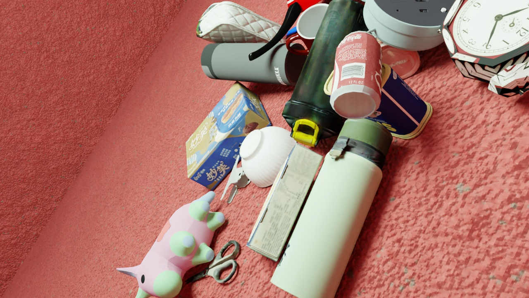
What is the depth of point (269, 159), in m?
0.662
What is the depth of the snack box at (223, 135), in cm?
85.0
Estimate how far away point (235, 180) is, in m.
0.723
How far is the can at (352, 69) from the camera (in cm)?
43.2
